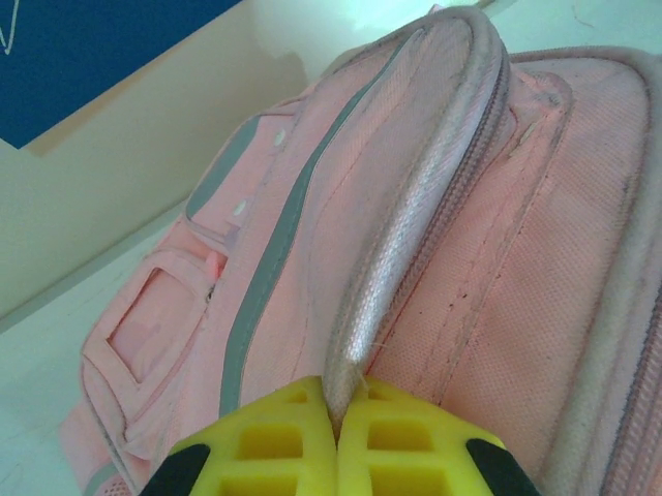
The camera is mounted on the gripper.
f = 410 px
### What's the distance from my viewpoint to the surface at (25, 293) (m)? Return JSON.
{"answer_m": 0.463}

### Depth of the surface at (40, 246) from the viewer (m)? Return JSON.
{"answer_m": 0.431}

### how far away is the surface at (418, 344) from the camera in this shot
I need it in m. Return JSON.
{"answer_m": 0.089}

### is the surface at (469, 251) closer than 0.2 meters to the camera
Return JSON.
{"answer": true}

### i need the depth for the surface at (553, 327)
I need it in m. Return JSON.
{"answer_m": 0.082}

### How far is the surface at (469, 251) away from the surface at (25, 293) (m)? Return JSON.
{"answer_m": 0.535}

